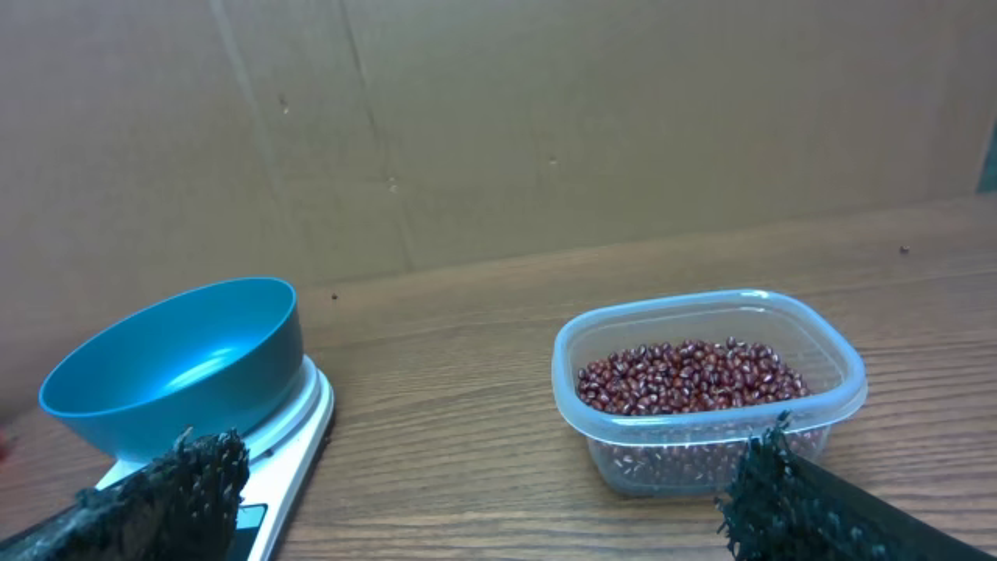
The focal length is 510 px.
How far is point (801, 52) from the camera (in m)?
0.513
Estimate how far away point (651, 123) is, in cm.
55.4
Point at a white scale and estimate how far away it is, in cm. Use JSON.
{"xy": [282, 441], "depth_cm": 35.4}
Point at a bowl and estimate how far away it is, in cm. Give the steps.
Pixel: (662, 454)
Endpoints: (561, 413), (863, 368)
Size in pixels = √((863 − 561)² + (413 − 368)²) = 305 px
True size ≈ 15.3 cm
Depth = focal length × true size ÷ size in pixels = 510 × 15.3 ÷ 305 = 25.6 cm
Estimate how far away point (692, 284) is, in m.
0.496
